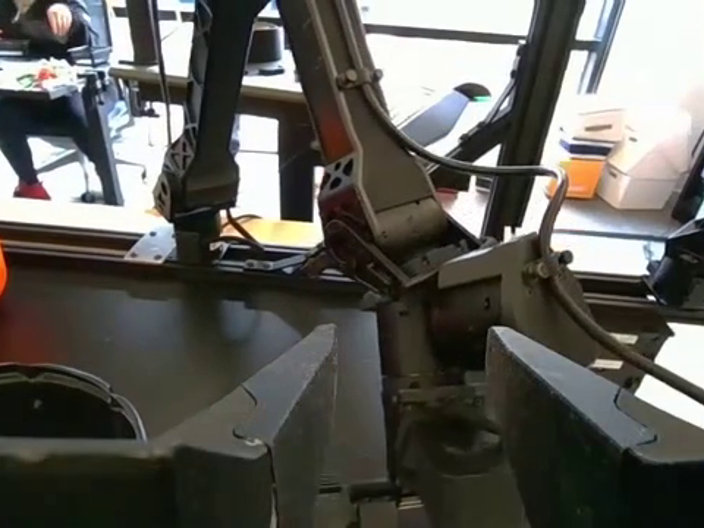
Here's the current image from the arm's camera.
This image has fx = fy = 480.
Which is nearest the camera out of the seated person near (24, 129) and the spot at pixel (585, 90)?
Looks like the seated person near (24, 129).

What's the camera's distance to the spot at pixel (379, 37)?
3.00 m or so.

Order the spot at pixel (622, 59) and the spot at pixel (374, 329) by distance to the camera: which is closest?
the spot at pixel (374, 329)

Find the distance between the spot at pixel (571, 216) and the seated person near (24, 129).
~2.92 m

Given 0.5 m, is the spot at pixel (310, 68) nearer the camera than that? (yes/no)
yes

